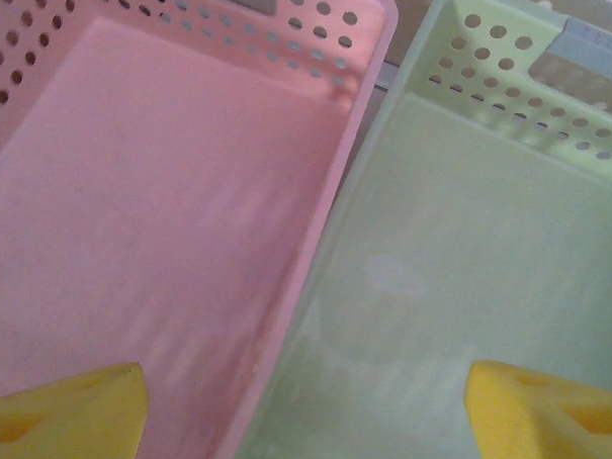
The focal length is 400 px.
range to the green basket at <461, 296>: 23.8 centimeters
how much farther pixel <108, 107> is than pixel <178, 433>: 4.3 centimeters
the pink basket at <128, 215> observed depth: 23.3 centimeters
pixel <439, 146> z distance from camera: 26.6 centimeters
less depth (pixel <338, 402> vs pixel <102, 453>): pixel <102, 453>
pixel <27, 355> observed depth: 20.9 centimeters
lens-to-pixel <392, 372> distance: 22.5 centimeters
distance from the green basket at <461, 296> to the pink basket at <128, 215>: 20.4 centimeters
